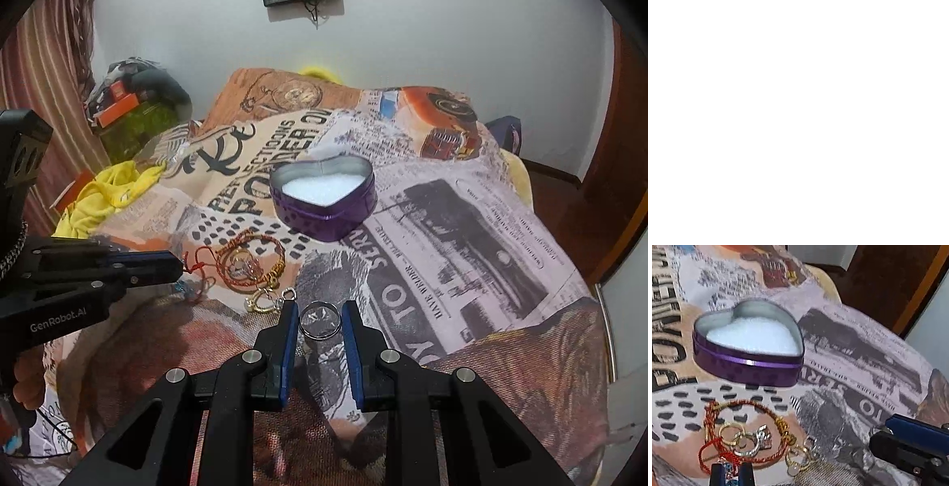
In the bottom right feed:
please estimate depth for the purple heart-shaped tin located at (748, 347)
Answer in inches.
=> ~9 in
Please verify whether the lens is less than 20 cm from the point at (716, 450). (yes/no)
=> yes
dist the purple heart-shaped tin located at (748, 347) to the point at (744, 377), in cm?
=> ~3 cm
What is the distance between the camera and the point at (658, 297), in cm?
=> ~26 cm
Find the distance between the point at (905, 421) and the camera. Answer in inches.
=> ~7 in
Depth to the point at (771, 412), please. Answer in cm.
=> ~20 cm
